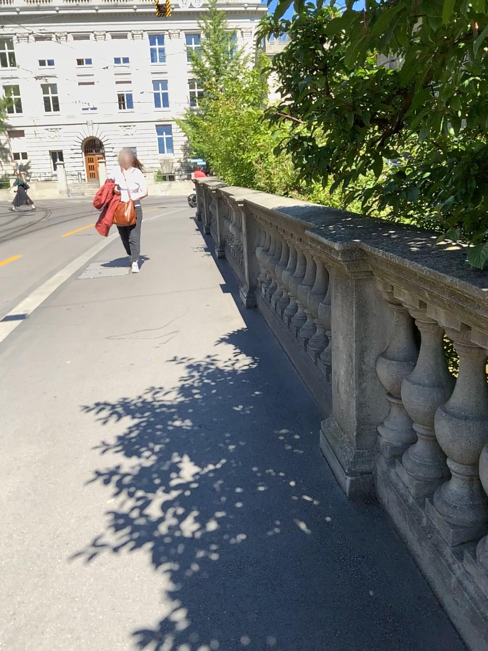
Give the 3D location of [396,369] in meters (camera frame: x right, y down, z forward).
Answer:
(0.58, 0.17, 2.06)

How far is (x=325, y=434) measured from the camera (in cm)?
245

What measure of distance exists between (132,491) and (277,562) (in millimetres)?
788

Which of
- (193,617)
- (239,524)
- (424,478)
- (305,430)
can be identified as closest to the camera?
(193,617)

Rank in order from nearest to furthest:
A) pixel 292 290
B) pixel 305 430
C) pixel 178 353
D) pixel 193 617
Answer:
pixel 193 617 < pixel 305 430 < pixel 292 290 < pixel 178 353

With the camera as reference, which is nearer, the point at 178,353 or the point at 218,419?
the point at 218,419

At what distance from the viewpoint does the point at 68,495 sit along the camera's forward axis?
7.82ft

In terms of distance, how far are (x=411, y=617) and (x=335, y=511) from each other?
55 cm

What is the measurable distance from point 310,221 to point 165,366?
5.64 ft

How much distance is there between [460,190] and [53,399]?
266 centimetres

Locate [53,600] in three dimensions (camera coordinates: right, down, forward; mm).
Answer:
(-641, 924, 1808)

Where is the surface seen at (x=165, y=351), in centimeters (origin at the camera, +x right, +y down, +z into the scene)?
(-62, 21, 420)

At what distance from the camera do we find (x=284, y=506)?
2203 mm

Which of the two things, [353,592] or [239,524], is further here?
[239,524]

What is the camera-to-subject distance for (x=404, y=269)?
5.26ft

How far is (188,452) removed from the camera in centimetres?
267

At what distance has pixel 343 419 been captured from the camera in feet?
7.49

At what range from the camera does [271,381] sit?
3.48m

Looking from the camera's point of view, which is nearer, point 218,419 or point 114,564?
point 114,564

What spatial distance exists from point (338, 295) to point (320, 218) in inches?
20.6

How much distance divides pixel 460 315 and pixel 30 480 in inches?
81.2

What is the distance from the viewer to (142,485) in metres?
2.42

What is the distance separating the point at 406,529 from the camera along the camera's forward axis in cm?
187
